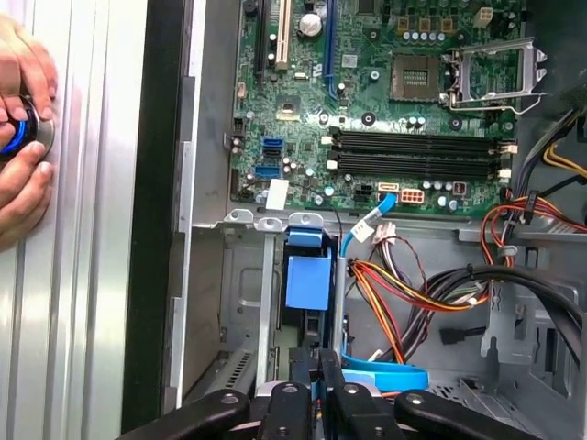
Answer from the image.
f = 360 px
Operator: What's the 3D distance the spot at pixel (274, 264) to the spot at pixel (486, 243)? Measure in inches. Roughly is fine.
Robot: 8 in.
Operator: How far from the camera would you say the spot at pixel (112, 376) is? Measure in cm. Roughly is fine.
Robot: 36 cm.
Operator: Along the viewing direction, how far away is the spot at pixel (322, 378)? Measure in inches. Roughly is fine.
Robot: 5 in.
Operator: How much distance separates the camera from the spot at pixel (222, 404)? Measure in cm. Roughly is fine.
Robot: 10 cm.
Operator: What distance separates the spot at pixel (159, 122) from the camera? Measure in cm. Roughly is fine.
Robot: 17 cm.
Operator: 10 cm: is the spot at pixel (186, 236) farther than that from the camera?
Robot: Yes.
